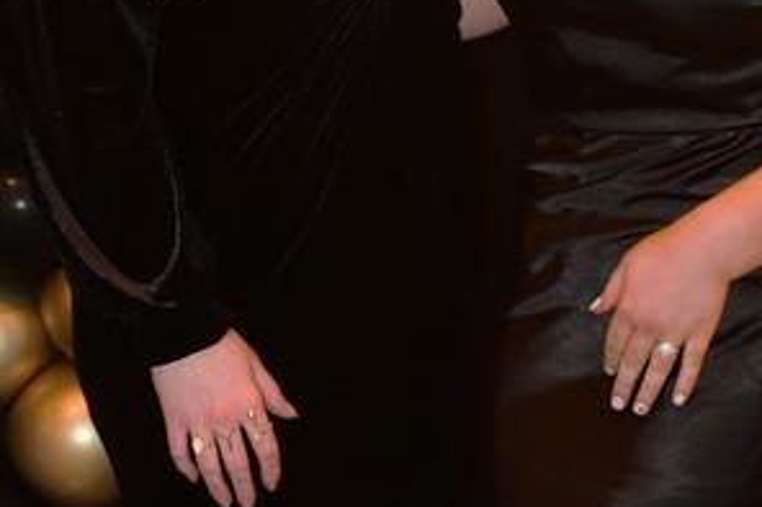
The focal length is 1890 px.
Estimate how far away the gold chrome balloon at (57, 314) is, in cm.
262.7
